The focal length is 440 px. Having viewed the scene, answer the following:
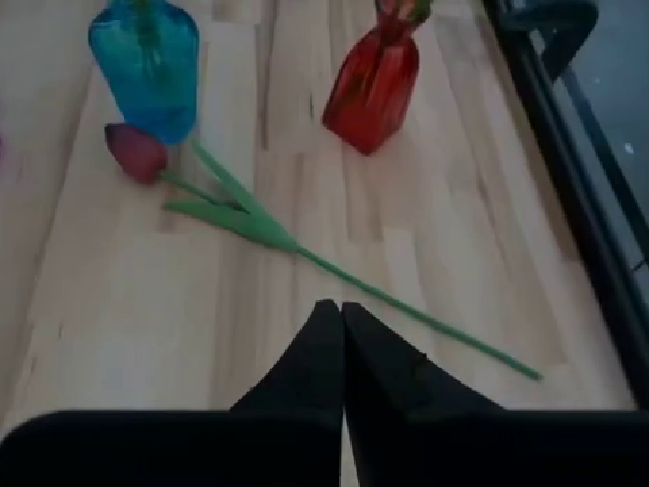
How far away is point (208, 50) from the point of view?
38.9cm

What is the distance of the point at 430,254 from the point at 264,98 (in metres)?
0.190

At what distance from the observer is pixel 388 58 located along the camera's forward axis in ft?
0.990

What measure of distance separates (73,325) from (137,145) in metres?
0.124

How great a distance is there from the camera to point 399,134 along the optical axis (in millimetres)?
376

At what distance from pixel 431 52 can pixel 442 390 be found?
1.437 ft

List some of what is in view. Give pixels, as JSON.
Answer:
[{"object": "blue glass vase", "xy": [145, 54]}]

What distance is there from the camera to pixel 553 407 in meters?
0.283

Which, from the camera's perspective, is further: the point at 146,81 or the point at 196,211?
the point at 196,211

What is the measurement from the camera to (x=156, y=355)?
25.6cm

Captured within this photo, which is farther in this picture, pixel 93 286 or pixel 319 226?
pixel 319 226

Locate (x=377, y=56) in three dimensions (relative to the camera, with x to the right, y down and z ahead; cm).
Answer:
(3.6, -12.8, 30.2)

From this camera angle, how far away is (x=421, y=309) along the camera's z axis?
0.301 m

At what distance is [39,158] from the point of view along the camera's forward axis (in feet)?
1.006

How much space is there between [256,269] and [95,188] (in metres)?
0.130

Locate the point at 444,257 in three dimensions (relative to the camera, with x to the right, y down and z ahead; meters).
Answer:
(0.086, 0.010, 0.325)

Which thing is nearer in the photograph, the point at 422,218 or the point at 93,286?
the point at 93,286

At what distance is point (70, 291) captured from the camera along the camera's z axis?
0.870ft
